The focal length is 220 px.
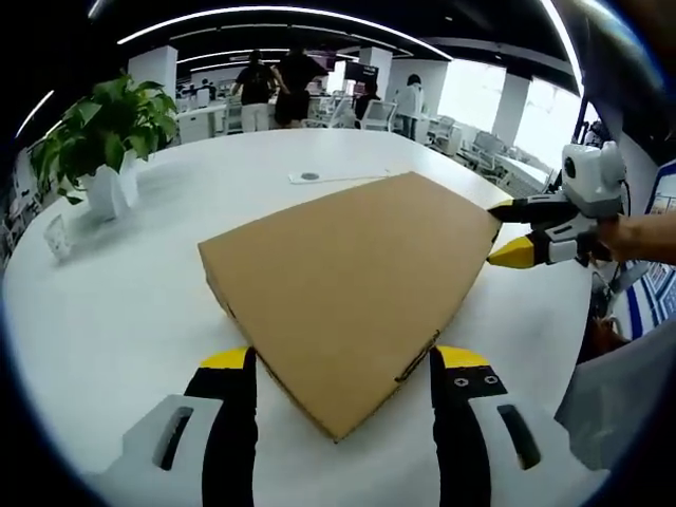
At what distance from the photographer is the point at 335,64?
8.496 feet

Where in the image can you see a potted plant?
(95, 137)

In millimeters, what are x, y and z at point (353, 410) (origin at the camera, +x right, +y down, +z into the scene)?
(3, 65, 75)

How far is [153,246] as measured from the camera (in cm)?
24.8

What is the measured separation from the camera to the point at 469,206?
0.23 metres

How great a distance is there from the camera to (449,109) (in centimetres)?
423.6

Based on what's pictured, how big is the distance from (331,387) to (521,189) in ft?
8.04

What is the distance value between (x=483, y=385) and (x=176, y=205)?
490mm

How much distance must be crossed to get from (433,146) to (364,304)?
16.121ft

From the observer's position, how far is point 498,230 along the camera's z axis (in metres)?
0.21

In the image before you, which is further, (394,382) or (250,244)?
(250,244)

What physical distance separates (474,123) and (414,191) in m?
5.44

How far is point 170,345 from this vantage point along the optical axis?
0.15 metres

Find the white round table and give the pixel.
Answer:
(116,317)

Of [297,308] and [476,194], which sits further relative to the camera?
[476,194]

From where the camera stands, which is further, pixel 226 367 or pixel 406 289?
pixel 406 289

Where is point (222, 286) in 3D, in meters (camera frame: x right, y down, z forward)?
(-0.071, 0.020, 0.114)

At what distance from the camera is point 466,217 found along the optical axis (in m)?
0.20

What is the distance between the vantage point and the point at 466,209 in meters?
0.22

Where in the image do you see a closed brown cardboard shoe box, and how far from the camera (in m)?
(338,285), 0.124 m
